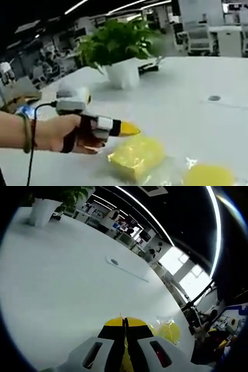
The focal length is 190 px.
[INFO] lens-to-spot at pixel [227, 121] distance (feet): 1.4
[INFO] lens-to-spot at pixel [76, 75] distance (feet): 5.8
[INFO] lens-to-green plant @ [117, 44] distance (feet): 2.5
